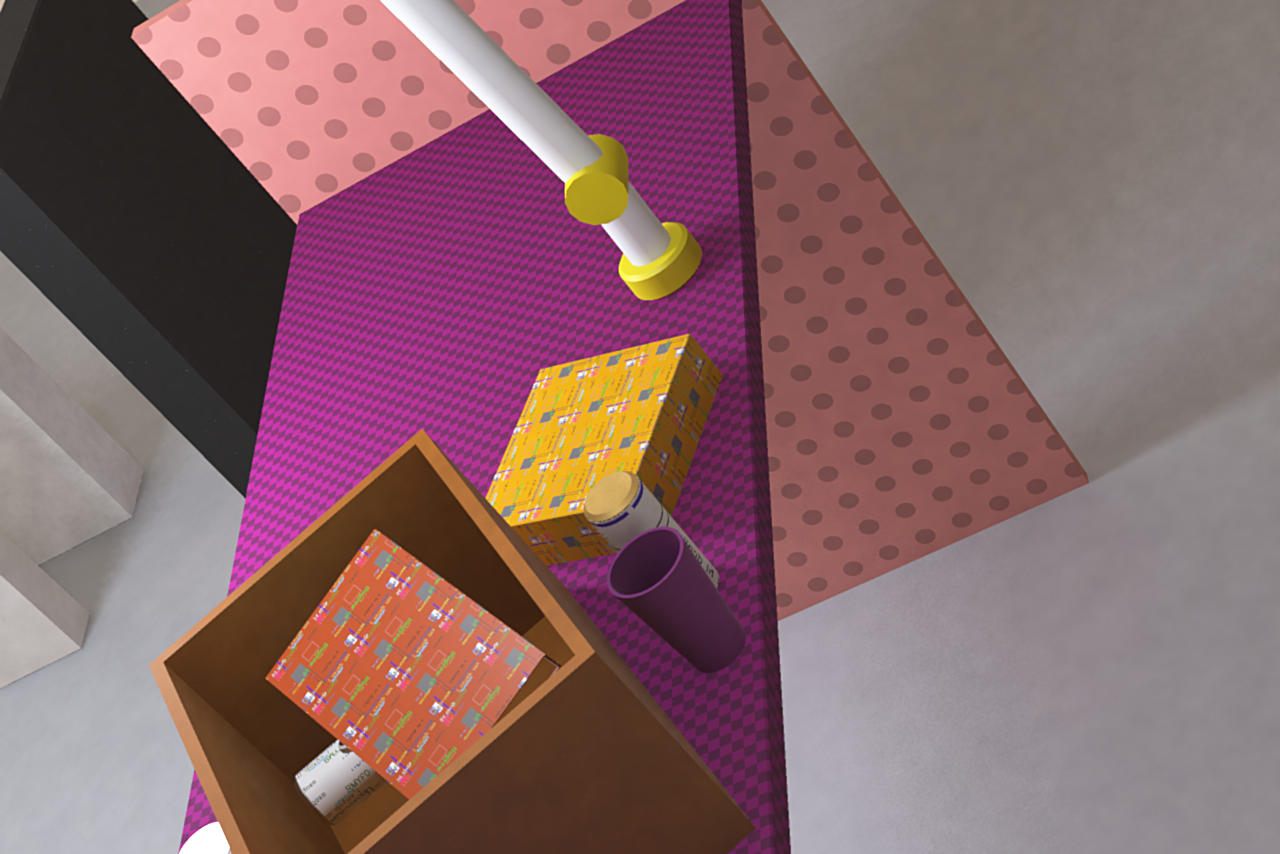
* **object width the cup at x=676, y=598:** 0.2 feet
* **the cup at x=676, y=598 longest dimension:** 0.4 feet
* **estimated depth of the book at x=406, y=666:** 6.1 feet
